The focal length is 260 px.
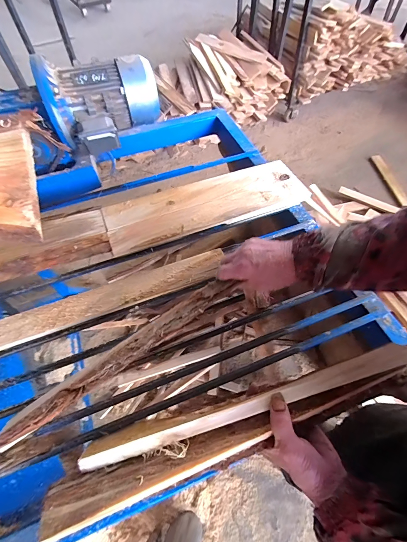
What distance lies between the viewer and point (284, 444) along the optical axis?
0.313 metres

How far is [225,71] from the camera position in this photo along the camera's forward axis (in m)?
1.583

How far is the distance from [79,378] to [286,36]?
2.167 m

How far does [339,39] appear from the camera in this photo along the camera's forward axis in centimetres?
154.1

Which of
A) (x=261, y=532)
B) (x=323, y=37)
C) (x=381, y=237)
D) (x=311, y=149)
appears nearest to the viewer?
(x=381, y=237)

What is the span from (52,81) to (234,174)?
17.56 inches

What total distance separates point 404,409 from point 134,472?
2.248 feet

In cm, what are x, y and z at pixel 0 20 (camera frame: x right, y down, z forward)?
(-126.6, -156.4, 163.2)

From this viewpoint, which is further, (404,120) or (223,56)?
(404,120)

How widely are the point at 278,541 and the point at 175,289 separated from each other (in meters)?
1.100

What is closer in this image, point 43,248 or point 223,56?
point 43,248

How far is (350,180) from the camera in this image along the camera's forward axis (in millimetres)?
1864

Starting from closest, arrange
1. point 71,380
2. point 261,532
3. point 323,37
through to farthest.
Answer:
point 71,380 → point 261,532 → point 323,37

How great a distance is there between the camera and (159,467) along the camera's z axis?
0.328 meters

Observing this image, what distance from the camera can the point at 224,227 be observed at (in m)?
0.601

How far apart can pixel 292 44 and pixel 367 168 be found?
943mm

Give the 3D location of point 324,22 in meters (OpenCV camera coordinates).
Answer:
(0.662, -1.359, 1.429)

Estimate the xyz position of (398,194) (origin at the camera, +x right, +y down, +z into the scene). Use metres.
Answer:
(1.272, -0.500, 1.709)

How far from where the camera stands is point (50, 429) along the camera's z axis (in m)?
0.395

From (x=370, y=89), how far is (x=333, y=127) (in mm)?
464

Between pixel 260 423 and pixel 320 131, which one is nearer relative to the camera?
pixel 260 423

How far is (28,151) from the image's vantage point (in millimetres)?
408

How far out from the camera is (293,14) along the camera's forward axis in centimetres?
150.7
